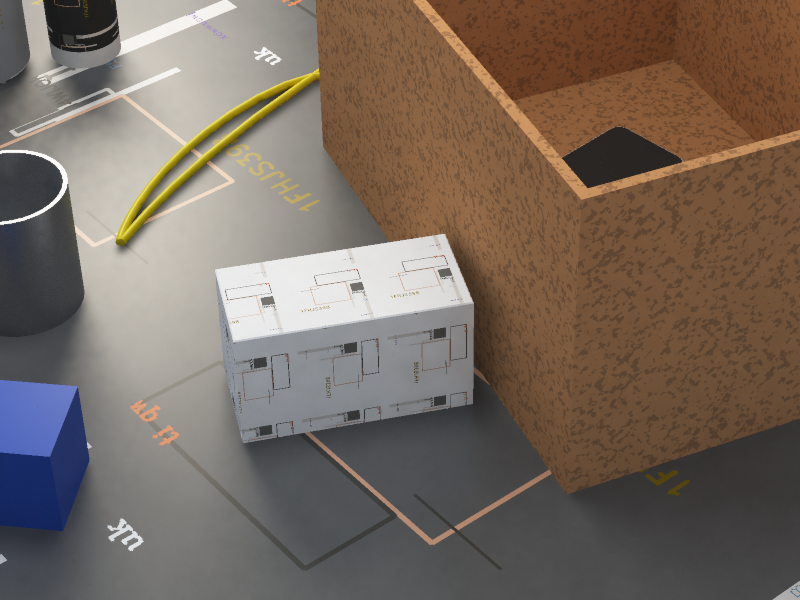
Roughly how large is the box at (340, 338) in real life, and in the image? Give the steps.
Physical span ≈ 15.8 cm
Endpoints: (223, 357), (473, 317)
Apparent span = √((473 − 223)² + (357 − 317)²) = 253 px
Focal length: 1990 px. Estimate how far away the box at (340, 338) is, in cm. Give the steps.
Distance = focal length × physical span / apparent span = 1990 × 15.8 / 253 = 124.3 cm
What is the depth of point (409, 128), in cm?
128.5
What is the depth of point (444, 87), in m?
1.20
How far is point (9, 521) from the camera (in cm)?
117.9
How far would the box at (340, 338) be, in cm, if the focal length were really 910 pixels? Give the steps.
Distance = focal length × physical span / apparent span = 910 × 15.8 / 253 = 56.8 cm
